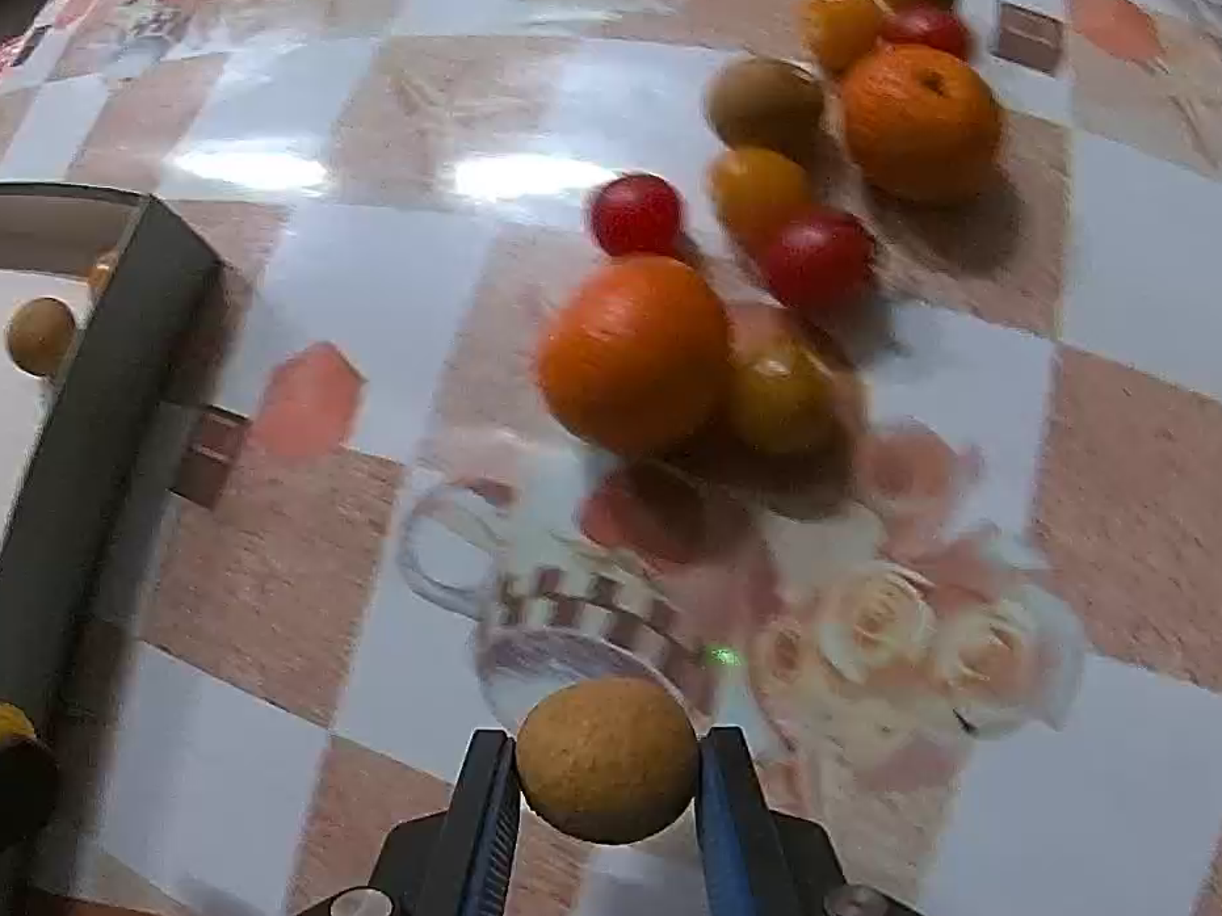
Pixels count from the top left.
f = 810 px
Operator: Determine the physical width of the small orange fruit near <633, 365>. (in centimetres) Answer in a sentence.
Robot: For the small orange fruit near <633, 365>, the width is 3.6cm.
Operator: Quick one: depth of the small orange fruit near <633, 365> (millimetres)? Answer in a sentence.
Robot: The distance from the camera to the small orange fruit near <633, 365> is 137mm.
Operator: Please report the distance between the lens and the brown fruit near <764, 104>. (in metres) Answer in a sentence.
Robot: The brown fruit near <764, 104> appears at a camera distance of 0.152m.
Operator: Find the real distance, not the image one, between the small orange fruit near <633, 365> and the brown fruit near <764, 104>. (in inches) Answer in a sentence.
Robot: The small orange fruit near <633, 365> and the brown fruit near <764, 104> are 2.8in apart.
